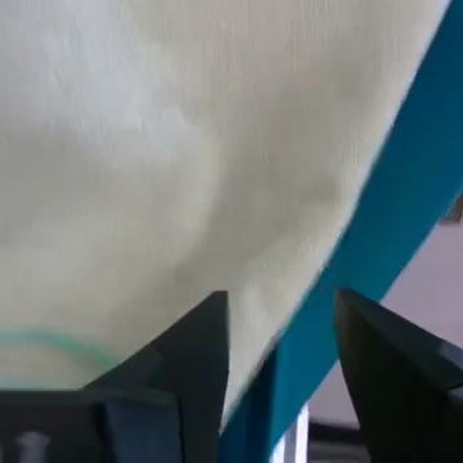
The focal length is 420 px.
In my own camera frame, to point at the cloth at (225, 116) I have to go up.
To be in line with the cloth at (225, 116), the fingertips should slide 16 mm to the left.
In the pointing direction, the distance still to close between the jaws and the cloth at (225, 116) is 51 mm.
